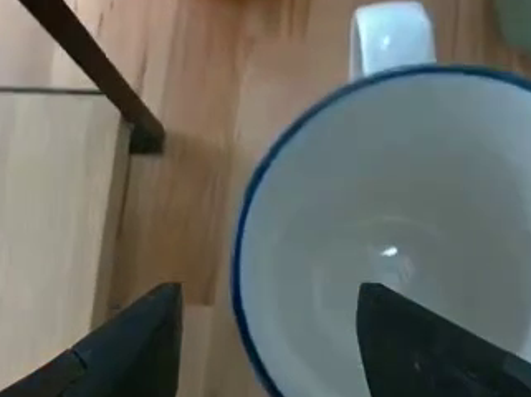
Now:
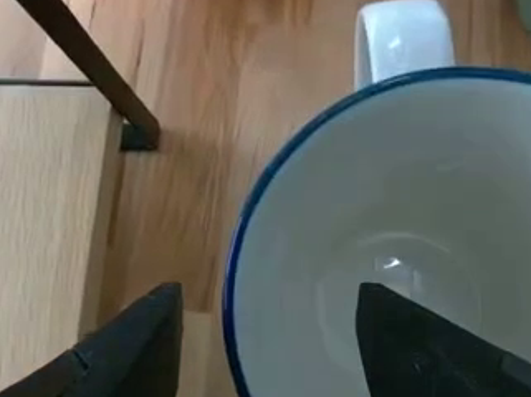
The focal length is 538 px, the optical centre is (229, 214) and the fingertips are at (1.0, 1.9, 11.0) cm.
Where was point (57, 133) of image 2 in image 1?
[69, 137]
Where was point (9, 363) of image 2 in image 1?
[28, 355]
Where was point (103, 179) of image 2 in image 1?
[113, 181]
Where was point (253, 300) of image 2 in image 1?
[258, 281]
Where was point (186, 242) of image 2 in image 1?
[189, 239]
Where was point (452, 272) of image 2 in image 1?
[435, 254]
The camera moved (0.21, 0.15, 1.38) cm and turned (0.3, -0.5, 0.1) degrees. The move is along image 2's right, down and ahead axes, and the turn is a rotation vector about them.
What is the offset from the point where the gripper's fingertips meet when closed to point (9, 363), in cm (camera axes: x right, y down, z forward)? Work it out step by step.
Match in image 1: (28, 355)
Lens distortion: small
With the camera's turn undone = (28, 355) rotated by (-0.3, 0.5, -0.1) degrees = (33, 358)
Parallax in x = 33 - 9 = 24 px
Pixels from centre = 33 - 229 = -196 px
Depth = (focal length * move right - pixels from centre * move ahead) / parallax = (538 * 0.21 - (-196) * 1.38) / 24 = (112.98 - (-270.48)) / 24 = 383.46 / 24 = 16.0 cm
Right of the camera = (x - centre x) * depth / focal length = (9 - 229) * 16.0 / 538 = -6.5 cm
Down from the camera = (y - centre y) * depth / focal length = (363 - 214) * 16.0 / 538 = 4.4 cm
Offset = (right, down, depth) - fingertips = (-6.5, 4.4, 16.0) - (1.0, 1.9, 11.0) = (-7.5, 2.5, 5.0) cm
Between the fingers? no
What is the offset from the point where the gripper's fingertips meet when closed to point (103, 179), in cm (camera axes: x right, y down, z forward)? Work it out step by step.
Match in image 1: (113, 181)
Lens distortion: small
With the camera's turn undone = (113, 181) rotated by (-0.3, 0.5, -0.1) degrees = (118, 184)
Parallax in x = 118 - 103 = 15 px
Pixels from centre = 118 - 229 = -111 px
Depth = (focal length * move right - pixels from centre * move ahead) / parallax = (538 * 0.21 - (-111) * 1.38) / 15 = (112.98 - (-153.18)) / 15 = 266.16 / 15 = 17.7 cm
Right of the camera = (x - centre x) * depth / focal length = (103 - 229) * 17.7 / 538 = -4.1 cm
Down from the camera = (y - centre y) * depth / focal length = (179 - 214) * 17.7 / 538 = -1.2 cm
Offset = (right, down, depth) - fingertips = (-4.1, -1.2, 17.7) - (1.0, 1.9, 11.0) = (-5.1, -3.1, 6.7) cm
Between the fingers? no
